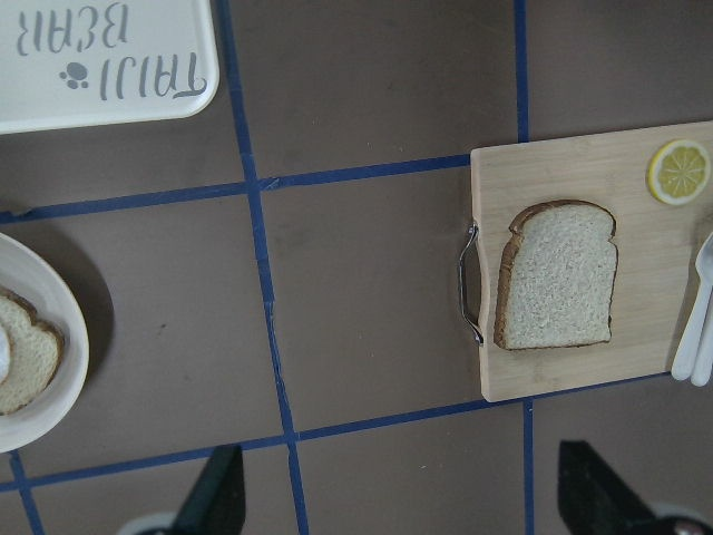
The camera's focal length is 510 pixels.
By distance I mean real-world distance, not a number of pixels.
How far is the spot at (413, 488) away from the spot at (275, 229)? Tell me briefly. Best guess: 30.0 cm.
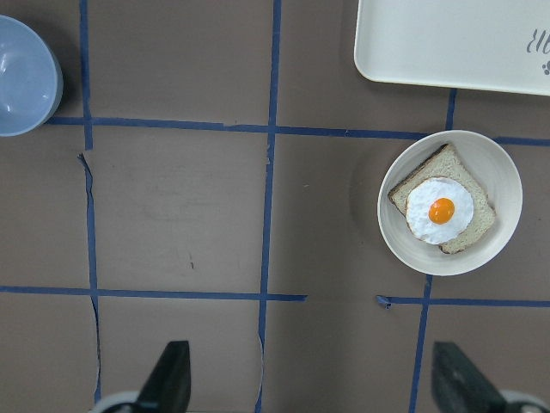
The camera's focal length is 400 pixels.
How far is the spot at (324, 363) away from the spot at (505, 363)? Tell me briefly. Best guess: 28.4 cm.
